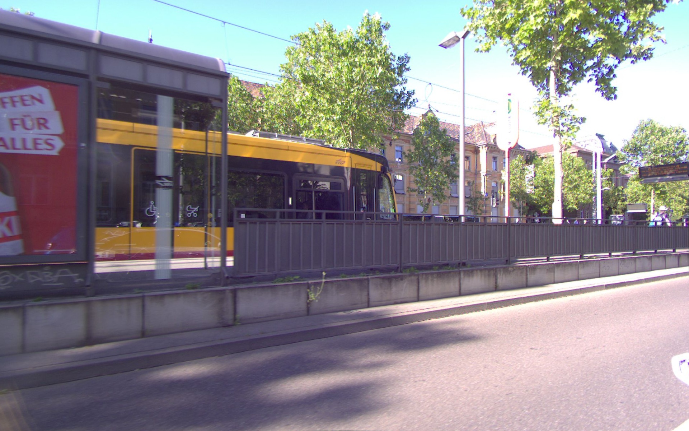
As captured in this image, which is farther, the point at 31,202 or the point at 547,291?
the point at 547,291

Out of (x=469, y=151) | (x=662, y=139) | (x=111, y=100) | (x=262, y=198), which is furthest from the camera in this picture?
(x=469, y=151)

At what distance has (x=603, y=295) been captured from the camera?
6.71 m

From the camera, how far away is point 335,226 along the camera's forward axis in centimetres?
530

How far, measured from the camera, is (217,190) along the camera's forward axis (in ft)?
14.8

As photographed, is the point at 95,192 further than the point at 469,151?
No

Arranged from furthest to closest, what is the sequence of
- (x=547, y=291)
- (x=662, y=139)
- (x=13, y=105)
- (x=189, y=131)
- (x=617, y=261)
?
(x=662, y=139), (x=617, y=261), (x=189, y=131), (x=547, y=291), (x=13, y=105)

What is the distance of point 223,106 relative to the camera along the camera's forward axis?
4.54 m

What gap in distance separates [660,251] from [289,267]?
478 inches

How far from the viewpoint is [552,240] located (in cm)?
824

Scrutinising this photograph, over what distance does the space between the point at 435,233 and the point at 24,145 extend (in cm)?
567

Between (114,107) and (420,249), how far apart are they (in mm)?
5325

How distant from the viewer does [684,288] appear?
299 inches

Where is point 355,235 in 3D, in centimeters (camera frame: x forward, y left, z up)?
(546, -12, -26)

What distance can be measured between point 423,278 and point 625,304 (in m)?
3.52

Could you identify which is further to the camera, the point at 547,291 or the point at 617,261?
the point at 617,261

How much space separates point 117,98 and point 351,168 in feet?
23.1

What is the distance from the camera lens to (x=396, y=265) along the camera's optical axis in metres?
5.71

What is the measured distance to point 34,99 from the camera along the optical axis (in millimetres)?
3543

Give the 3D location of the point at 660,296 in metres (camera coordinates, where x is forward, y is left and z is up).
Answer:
(6.74, -5.97, -1.43)

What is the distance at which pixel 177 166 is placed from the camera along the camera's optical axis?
9.57 metres

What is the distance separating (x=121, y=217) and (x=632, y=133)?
49.3 meters

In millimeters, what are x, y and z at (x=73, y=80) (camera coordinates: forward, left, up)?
(3664, 2841, 1373)
